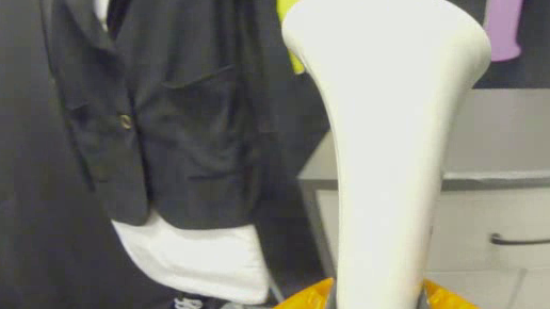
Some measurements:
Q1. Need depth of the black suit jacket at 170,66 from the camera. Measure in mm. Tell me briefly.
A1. The estimated depth of the black suit jacket at 170,66 from the camera is 433mm.

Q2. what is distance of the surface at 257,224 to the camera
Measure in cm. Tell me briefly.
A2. The surface at 257,224 has a depth from the camera of 50.0cm.

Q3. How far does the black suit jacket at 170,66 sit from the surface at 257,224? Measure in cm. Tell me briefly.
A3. The distance of the surface at 257,224 from the black suit jacket at 170,66 is about 28.0cm.

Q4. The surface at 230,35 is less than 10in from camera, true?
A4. No.

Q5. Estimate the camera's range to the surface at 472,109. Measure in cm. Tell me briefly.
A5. The distance from the camera to the surface at 472,109 is 41.6cm.

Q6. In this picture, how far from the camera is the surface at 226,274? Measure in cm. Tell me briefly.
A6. Along the camera's viewing axis, the surface at 226,274 is 51.8cm out.

